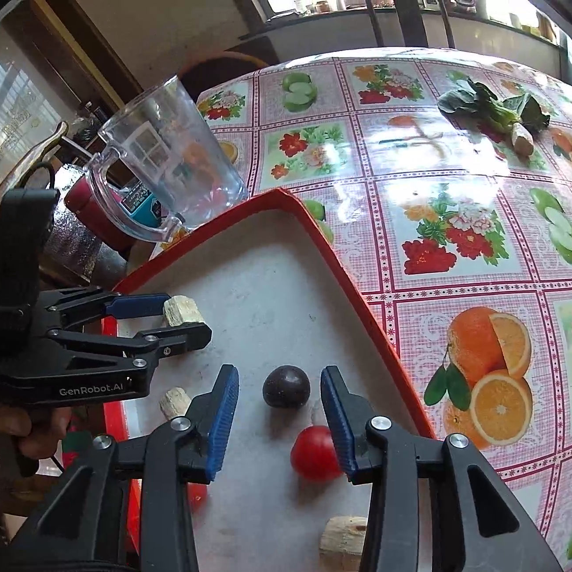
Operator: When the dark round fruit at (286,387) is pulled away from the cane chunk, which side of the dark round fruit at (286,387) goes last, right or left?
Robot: Left
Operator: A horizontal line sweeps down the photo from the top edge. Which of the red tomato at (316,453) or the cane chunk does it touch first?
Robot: The cane chunk
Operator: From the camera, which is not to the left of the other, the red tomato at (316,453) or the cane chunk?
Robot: The red tomato
